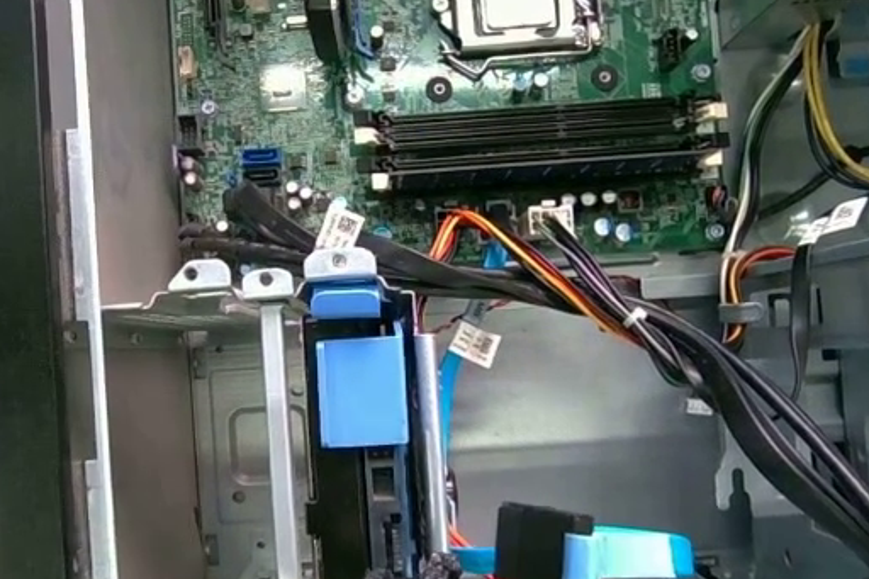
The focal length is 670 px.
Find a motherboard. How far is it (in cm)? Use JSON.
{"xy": [401, 73], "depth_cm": 30.3}
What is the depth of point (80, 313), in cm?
15.2
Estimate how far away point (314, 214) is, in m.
0.300
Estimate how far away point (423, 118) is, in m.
0.296
